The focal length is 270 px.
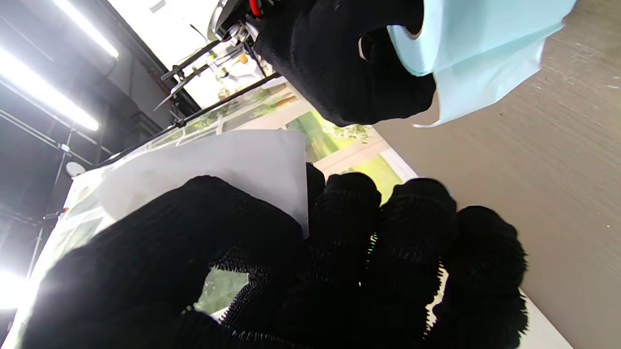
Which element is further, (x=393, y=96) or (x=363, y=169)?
(x=363, y=169)

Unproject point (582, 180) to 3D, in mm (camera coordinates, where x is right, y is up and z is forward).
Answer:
(232, 4, 216)

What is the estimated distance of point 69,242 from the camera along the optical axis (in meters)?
0.873

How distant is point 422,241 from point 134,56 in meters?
4.358

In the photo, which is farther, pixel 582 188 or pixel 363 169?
pixel 363 169

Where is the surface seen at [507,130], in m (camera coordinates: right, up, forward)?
(0.209, 0.056, 0.269)

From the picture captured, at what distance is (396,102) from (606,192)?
0.598ft

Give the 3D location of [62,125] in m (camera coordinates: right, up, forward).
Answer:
(-2.422, 0.600, 2.640)

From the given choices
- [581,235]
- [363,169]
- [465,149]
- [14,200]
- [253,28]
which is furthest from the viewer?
[14,200]

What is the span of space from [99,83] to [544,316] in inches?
164.76

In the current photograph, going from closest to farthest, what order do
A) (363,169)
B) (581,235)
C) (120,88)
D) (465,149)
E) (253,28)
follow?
(253,28) < (581,235) < (465,149) < (363,169) < (120,88)

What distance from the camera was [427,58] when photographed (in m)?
0.142

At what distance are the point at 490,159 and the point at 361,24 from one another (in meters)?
0.265

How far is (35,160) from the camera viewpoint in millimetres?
2293

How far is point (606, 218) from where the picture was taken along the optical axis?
8.41 inches

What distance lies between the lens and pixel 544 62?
0.643 feet

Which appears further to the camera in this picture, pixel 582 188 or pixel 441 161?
pixel 441 161

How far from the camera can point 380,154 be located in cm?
65.0

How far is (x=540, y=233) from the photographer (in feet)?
0.996

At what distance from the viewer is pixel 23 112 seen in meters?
2.357

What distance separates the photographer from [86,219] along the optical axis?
36.37 inches

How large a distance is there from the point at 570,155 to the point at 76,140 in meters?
3.628

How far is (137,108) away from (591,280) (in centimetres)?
423.3
